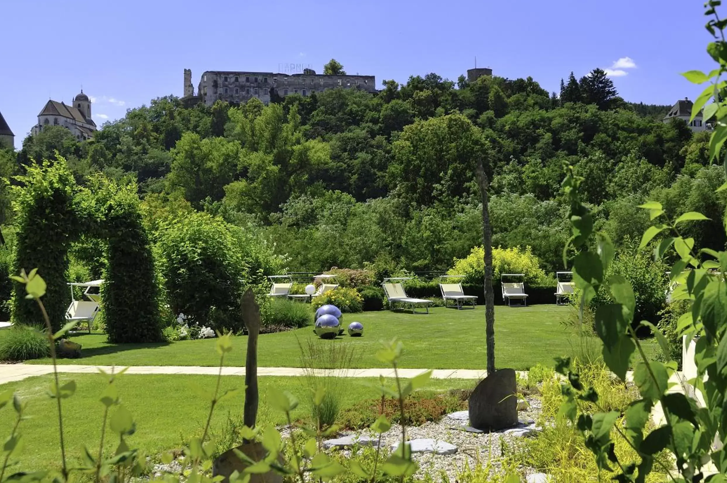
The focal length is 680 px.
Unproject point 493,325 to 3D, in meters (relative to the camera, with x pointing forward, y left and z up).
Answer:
(6.51, -1.24, -0.81)

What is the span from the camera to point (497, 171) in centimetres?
4159

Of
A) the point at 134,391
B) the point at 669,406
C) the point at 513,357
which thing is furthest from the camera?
the point at 513,357

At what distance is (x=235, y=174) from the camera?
2365 inches

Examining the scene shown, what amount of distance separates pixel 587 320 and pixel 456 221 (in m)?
18.4

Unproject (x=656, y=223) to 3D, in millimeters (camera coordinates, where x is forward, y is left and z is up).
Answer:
(1531, -662, 42)

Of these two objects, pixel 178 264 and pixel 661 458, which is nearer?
pixel 661 458

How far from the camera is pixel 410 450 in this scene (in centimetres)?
108

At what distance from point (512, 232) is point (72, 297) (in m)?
15.3

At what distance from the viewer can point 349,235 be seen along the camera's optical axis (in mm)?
26131

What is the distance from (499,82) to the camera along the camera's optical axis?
61.1m

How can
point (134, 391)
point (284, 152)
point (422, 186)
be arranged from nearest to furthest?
point (134, 391), point (422, 186), point (284, 152)

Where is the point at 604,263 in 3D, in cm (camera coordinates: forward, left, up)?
(135, -48, -4)

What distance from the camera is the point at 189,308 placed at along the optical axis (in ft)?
47.2

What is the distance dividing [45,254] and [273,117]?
154ft

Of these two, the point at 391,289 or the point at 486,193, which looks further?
the point at 391,289

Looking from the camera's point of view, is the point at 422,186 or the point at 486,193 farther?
the point at 422,186

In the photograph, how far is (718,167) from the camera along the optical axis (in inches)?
1316

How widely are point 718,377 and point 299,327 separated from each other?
14.2 meters

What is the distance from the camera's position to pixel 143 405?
7.13 metres

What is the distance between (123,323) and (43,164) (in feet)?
10.8

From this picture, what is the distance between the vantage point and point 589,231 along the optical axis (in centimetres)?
137

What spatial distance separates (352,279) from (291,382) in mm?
11780
